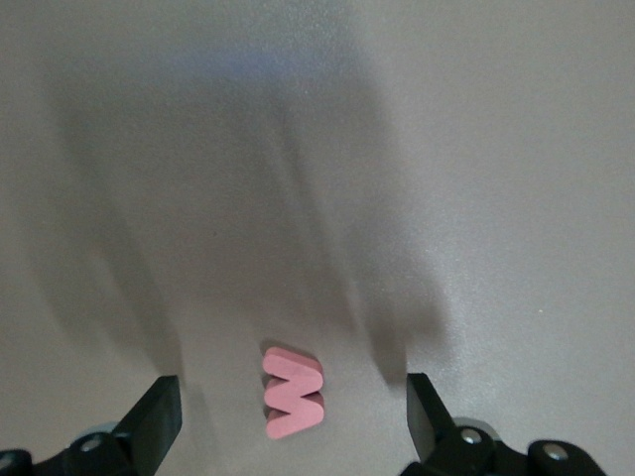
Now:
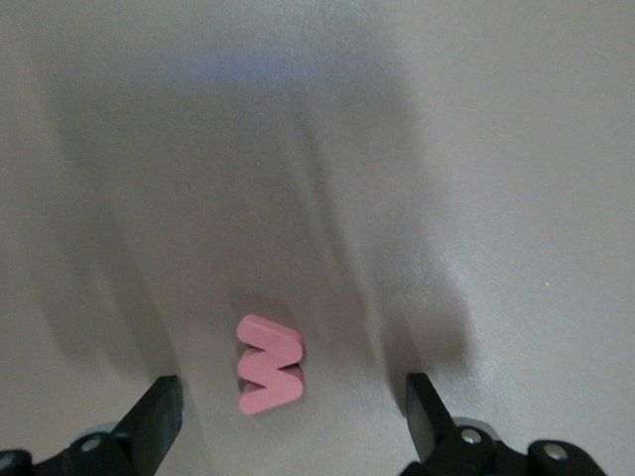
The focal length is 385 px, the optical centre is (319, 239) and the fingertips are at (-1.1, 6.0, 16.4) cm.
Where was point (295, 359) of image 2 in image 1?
[316, 387]
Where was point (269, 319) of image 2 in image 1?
[292, 352]
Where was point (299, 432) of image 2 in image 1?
[320, 453]
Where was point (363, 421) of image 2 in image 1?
[379, 439]
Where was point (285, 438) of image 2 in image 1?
[307, 459]
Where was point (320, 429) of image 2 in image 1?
[340, 449]
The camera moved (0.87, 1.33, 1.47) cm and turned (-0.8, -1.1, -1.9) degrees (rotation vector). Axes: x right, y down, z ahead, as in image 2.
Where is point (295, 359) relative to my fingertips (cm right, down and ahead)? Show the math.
Same point in image 1: (316, 387)
Lens distortion: small
With the camera's turn undone = (316, 387) rotated by (0.8, 1.1, 1.9) degrees = (319, 381)
Shift in x = 319 - 295 = 24 px
Pixels from centre = 319 - 319 = 0 px
Depth = (focal length · move right - pixels from centre · move ahead) / shift = (385 · 0.87 - 0 · 1.47) / 24 = (334.95 - 0) / 24 = 334.95 / 24 = 14.0 cm
Right of the camera = (x - centre x) · depth / focal length = (295 - 319) · 14.0 / 385 = -0.9 cm
Down from the camera = (y - centre y) · depth / focal length = (359 - 239) · 14.0 / 385 = 4.4 cm
From the fingertips = (right, down, depth) - fingertips = (-0.9, 4.4, 14.0) - (-1.1, 6.0, 16.4) = (0.2, -1.6, -2.4) cm
Would closing now pinch that exact spot? no
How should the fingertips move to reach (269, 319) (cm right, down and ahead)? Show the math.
Same point in image 1: (292, 352)
Lens distortion: small
With the camera's turn undone = (292, 352) rotated by (0.8, 1.1, 1.9) degrees = (296, 345)
Shift in x = 296 - 269 = 27 px
Pixels from centre = 296 - 319 = -23 px
Depth = (focal length · move right - pixels from centre · move ahead) / shift = (385 · 0.87 - (-23) · 1.47) / 27 = (334.95 - (-33.81)) / 27 = 368.76 / 27 = 13.7 cm
Right of the camera = (x - centre x) · depth / focal length = (269 - 319) · 13.7 / 385 = -1.8 cm
Down from the camera = (y - centre y) · depth / focal length = (319 - 239) · 13.7 / 385 = 2.8 cm
From the fingertips = (right, down, depth) - fingertips = (-1.8, 2.8, 13.7) - (-1.1, 6.0, 16.4) = (-0.7, -3.2, -2.7) cm
Would closing now pinch that exact spot? no
